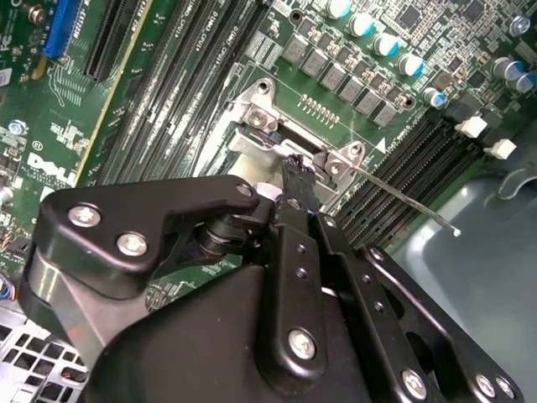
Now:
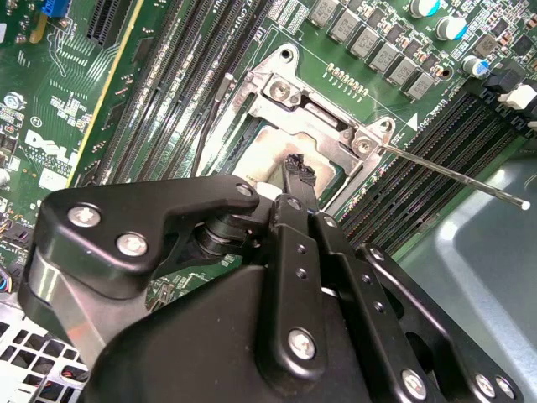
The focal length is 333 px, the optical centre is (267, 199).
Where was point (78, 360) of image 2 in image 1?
[77, 362]
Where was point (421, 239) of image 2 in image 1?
[394, 251]
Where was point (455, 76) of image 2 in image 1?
[417, 106]
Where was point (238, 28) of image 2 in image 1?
[219, 64]
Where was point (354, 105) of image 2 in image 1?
[327, 131]
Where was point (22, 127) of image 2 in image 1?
[24, 150]
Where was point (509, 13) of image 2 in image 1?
[463, 51]
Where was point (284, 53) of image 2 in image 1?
[261, 85]
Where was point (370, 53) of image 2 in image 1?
[339, 86]
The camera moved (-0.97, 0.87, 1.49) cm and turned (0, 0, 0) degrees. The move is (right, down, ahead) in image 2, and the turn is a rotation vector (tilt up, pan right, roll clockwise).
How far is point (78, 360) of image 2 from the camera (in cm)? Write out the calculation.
Match in image 1: (77, 362)
Lens distortion: small
With the camera's turn undone = (77, 362) rotated by (0, 0, 0) degrees = (77, 362)
Shift in y = 362 - 360 = 2 px, too small to triangulate
Estimated depth ~ 24.1 cm
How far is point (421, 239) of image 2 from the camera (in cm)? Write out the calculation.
Match in image 1: (394, 251)
Lens distortion: small
With the camera's turn undone = (394, 251) rotated by (0, 0, 0) degrees = (394, 251)
Shift in x = 394 - 421 = -27 px
Pixels from centre = 394 - 267 = 127 px
Depth = (focal length * move right - pixels from centre * move ahead) / shift = (333 * (-0.97) - 127 * 1.49) / (-27) = (-323.01 - 189.23) / (-27) = -512.24 / (-27) = 19.0 cm
